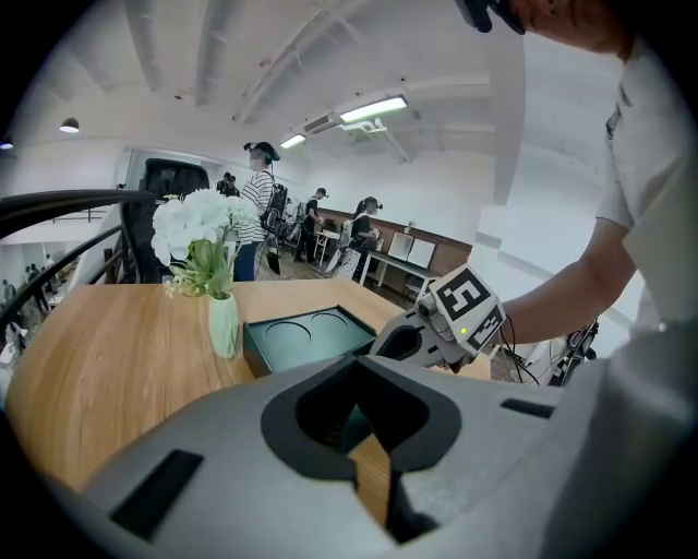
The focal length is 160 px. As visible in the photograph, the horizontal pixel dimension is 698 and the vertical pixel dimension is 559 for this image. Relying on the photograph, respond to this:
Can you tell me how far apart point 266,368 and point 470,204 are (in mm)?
3308

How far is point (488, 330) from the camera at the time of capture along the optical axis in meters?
0.152

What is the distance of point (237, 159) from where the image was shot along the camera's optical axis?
3.635 m

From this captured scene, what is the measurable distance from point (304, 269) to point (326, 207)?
7.616ft

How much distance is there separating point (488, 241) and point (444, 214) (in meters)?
0.905

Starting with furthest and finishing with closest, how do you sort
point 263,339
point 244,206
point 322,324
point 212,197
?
point 322,324, point 263,339, point 244,206, point 212,197

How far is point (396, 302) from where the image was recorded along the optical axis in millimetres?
2852

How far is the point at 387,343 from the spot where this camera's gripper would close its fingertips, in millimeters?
131

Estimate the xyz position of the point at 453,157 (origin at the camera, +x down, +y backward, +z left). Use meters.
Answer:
(-2.192, -2.384, -1.917)

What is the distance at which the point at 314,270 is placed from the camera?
3348mm

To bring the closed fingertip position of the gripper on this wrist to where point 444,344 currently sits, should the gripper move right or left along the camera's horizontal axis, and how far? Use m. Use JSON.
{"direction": "right", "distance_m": 0.108}

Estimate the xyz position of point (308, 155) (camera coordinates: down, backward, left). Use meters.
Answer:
(-4.080, -4.798, 1.433)

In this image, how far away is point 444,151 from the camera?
8.086 feet

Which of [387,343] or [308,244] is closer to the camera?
[387,343]

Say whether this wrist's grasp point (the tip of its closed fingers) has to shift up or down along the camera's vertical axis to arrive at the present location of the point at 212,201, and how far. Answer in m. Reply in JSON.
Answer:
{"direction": "up", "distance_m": 0.142}

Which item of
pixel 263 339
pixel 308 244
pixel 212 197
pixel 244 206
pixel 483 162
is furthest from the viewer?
pixel 308 244

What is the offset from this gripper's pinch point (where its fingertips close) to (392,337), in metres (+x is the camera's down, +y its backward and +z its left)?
(0.037, -0.116, -0.053)

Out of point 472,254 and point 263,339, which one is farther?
point 472,254

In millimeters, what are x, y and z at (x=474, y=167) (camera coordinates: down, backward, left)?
(-1887, -2162, -2183)

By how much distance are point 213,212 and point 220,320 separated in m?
0.169

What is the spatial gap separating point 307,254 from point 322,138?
10.108 feet

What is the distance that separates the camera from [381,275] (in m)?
3.494

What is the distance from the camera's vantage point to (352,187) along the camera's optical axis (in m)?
3.951

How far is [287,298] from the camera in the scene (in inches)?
21.53

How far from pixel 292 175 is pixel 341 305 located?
585.8 centimetres

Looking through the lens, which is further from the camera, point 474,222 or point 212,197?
point 474,222

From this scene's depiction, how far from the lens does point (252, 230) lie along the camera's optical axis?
1.279 m
